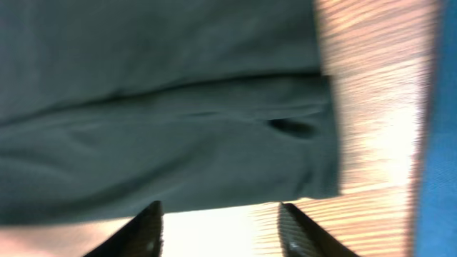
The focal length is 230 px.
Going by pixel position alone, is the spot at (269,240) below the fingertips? Yes
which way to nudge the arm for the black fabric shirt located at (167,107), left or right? Left
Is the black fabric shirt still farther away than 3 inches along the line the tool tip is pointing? Yes
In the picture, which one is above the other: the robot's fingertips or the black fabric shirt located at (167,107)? The black fabric shirt located at (167,107)
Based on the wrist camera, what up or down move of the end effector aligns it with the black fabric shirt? 0.4 inches up
